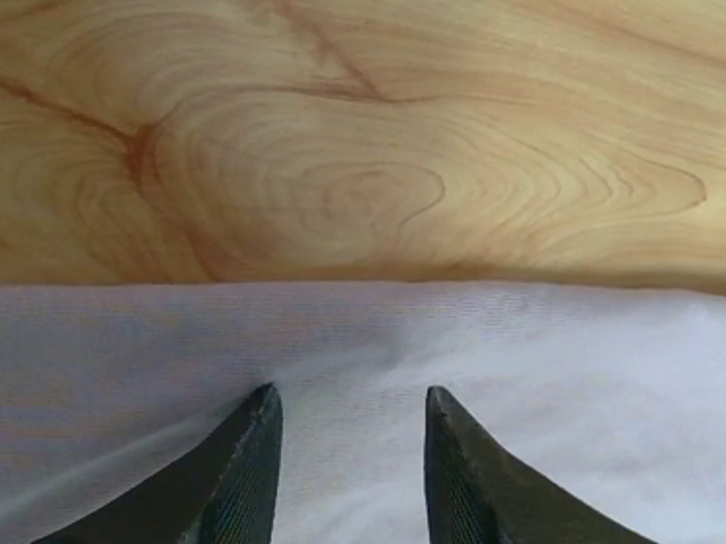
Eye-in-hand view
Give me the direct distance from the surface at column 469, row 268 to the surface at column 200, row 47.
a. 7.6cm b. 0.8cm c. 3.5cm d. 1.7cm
a
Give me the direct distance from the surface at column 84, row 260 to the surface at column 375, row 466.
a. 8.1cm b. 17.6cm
a
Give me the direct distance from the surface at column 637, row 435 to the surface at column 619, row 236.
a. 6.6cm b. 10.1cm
a
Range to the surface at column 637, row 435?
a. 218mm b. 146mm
a
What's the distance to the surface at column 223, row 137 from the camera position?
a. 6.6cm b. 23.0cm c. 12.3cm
c
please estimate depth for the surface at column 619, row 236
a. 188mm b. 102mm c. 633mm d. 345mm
a
